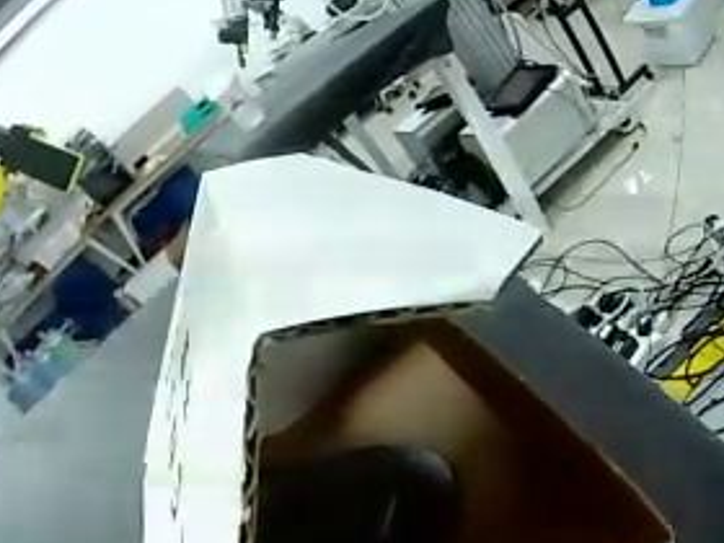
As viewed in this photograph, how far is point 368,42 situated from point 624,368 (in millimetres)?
1322

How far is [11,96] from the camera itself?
395.0 cm

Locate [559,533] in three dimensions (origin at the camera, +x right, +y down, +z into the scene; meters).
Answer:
(0.061, 0.068, 0.136)

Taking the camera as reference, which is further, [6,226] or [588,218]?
[6,226]

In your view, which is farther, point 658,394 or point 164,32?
point 164,32

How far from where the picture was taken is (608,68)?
2129 millimetres

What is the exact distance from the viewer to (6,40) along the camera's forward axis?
365.9 centimetres

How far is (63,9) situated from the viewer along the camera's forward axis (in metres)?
3.904

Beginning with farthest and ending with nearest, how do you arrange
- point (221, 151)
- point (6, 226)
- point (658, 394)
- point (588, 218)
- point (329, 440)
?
point (6, 226)
point (588, 218)
point (221, 151)
point (329, 440)
point (658, 394)

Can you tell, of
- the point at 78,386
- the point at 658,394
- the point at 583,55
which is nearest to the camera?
the point at 658,394

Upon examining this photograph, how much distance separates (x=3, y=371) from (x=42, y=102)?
8.015 ft

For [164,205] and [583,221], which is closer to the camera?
[583,221]

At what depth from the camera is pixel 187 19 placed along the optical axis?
4258 millimetres

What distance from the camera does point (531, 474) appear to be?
15.9cm

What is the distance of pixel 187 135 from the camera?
425.9 cm

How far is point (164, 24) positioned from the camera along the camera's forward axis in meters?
4.209

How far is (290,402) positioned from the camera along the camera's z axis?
0.900 ft

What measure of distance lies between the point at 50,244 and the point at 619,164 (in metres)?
4.126

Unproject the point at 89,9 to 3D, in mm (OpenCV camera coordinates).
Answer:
(-2117, -2428, 3979)

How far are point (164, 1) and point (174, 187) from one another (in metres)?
1.724

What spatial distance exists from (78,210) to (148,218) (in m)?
0.657

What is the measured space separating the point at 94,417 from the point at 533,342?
0.402m

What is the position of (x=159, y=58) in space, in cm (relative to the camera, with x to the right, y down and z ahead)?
(-159.2, -191.8, 427.3)
